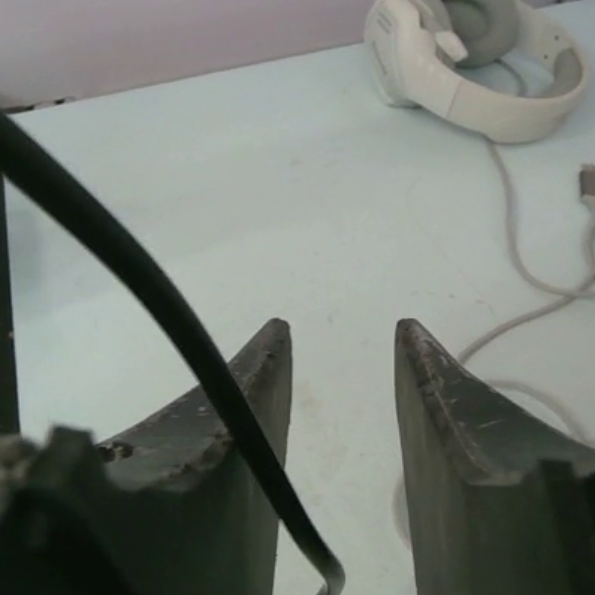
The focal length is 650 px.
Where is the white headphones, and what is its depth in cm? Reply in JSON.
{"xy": [455, 0], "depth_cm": 61.7}
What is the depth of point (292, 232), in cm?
50.0
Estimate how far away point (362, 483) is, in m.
0.362
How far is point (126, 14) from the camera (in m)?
0.666
